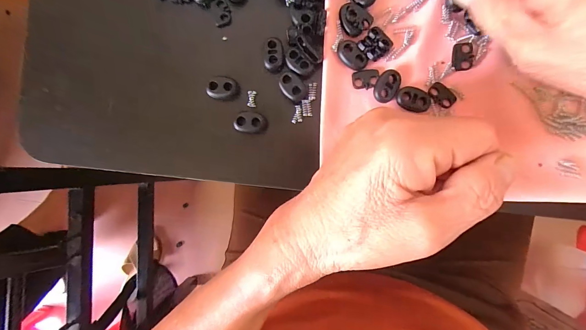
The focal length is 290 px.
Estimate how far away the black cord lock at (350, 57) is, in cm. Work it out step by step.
Edge pixels: (340, 41), (362, 69)
Physical span ≈ 2.3 cm
Span in pixels = √((362 − 340)² + (69 − 41)²) = 36 px
Depth = focal length × physical span / span in pixels = 290 × 2.3 / 36 = 18.5 cm
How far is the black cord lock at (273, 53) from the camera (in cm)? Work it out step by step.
Edge pixels: (274, 37), (273, 73)
Physical span ≈ 2.4 cm
Span in pixels = √((274 − 273)² + (73 − 37)²) = 36 px
Depth = focal length × physical span / span in pixels = 290 × 2.4 / 36 = 19.3 cm
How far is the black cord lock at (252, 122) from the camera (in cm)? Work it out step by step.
Edge pixels: (234, 120), (267, 125)
Physical span ≈ 2.3 cm
Span in pixels = √((267 − 234)² + (125 − 120)²) = 33 px
Depth = focal length × physical span / span in pixels = 290 × 2.3 / 33 = 20.2 cm
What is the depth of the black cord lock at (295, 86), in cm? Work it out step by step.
Edge pixels: (281, 76), (306, 98)
Physical span ≈ 2.3 cm
Span in pixels = √((306 − 281)² + (98 − 76)²) = 33 px
Depth = focal length × physical span / span in pixels = 290 × 2.3 / 33 = 20.2 cm
